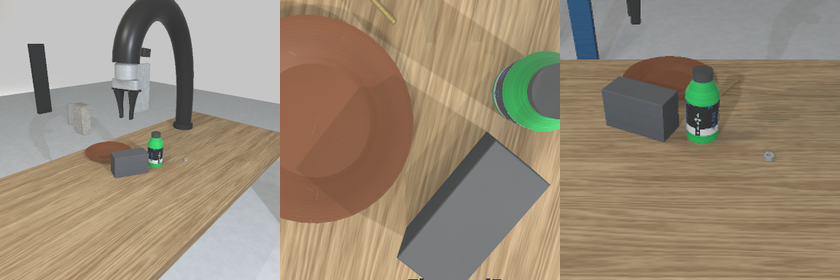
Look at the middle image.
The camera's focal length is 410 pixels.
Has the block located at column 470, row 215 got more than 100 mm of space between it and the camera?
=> yes
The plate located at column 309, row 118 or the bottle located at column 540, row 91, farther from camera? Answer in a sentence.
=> Between the bottle located at column 540, row 91 and the plate located at column 309, row 118, the one that lies farther from the camera is the plate.
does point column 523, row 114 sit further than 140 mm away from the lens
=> yes
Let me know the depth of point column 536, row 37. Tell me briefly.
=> The scene depth at point column 536, row 37 is 319 mm.
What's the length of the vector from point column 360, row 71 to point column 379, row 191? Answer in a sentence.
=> distance from point column 360, row 71 to point column 379, row 191 is roughly 96 mm
